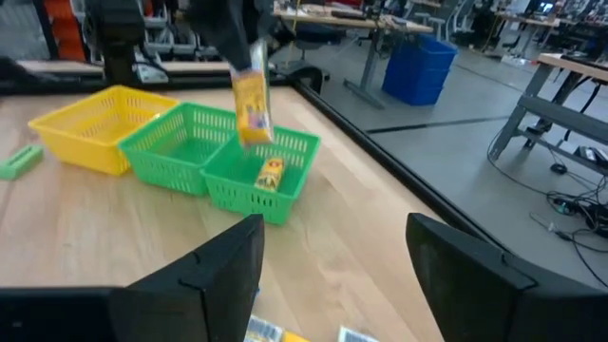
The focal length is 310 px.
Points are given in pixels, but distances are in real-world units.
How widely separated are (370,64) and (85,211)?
3134 mm

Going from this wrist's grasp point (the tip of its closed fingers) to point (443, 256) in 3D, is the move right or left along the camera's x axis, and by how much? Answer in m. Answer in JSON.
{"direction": "right", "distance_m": 0.026}

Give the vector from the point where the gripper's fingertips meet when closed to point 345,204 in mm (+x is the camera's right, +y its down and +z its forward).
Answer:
(43, 24, 311)

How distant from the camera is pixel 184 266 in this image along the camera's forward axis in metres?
0.067

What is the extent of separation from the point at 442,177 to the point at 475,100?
6.928 feet

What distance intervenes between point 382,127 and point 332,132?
2185 mm

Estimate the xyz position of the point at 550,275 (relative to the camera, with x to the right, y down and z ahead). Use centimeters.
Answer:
(5.1, 2.1, 6.3)

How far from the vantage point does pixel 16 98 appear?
1.713 ft

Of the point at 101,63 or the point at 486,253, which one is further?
the point at 101,63

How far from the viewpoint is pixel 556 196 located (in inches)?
82.85

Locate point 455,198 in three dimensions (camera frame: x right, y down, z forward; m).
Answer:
(0.959, 0.157, 1.967)

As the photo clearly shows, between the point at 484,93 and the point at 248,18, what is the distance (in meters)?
4.473

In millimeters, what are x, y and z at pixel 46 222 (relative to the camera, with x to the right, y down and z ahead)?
(-275, 52, 322)

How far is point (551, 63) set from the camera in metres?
2.067

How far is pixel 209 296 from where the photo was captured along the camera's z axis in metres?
0.062

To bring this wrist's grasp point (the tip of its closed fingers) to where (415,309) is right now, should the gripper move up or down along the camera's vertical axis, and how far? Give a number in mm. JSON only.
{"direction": "down", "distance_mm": 116}

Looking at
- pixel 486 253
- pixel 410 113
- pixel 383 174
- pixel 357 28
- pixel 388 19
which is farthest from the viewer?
pixel 410 113

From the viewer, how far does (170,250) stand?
317mm

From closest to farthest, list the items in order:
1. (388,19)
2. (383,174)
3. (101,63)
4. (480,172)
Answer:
(383,174), (101,63), (480,172), (388,19)

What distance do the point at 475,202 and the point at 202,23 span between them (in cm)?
208.2

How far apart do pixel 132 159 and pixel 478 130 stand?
3213mm

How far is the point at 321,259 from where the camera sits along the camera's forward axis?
1.106 feet

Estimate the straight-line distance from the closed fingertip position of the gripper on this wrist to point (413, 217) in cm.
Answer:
2.7

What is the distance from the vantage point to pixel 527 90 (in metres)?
2.265

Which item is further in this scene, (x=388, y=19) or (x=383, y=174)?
(x=388, y=19)

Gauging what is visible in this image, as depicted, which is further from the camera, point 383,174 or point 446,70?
point 446,70

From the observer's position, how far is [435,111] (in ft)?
10.468
